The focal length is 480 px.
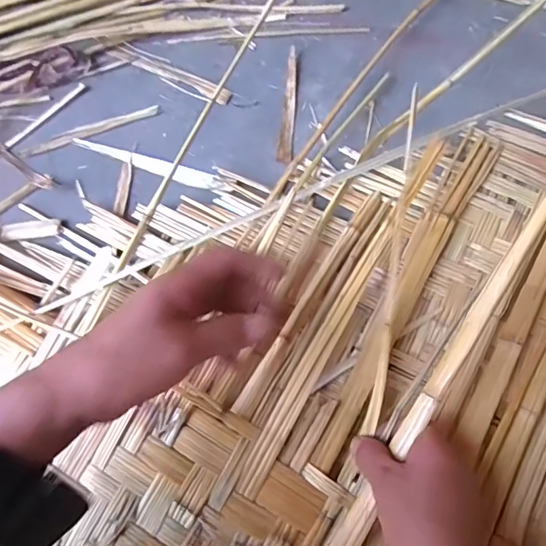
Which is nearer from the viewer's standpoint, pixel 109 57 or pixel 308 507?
pixel 308 507

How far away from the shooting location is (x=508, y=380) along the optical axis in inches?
16.18

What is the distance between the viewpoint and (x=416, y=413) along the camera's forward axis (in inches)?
14.59

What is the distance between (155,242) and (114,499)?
9.12 inches

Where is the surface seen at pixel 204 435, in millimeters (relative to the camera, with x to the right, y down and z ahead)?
(-57, 135, 402)

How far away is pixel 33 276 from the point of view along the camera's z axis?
1.556ft

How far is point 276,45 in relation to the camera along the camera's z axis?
21.89 inches

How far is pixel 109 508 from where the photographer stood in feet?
1.301

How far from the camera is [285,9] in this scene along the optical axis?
572 millimetres

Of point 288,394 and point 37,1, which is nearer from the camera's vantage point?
point 288,394

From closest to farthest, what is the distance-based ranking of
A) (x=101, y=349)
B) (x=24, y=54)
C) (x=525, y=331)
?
(x=101, y=349)
(x=525, y=331)
(x=24, y=54)

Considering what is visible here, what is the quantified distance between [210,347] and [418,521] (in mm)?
174

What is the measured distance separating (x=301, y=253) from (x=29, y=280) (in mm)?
272

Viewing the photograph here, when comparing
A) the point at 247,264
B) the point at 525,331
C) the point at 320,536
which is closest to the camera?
the point at 247,264

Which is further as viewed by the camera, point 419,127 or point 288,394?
point 419,127

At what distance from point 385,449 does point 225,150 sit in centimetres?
33.3

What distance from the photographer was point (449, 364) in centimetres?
36.4

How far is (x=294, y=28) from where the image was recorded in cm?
56.4

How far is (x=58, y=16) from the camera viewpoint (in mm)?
558

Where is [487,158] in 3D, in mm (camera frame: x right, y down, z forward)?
(213, -113, 479)

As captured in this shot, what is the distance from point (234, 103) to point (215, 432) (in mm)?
349

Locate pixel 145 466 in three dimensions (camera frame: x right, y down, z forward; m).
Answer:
(-0.106, 0.161, 0.402)

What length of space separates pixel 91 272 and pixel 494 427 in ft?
1.217
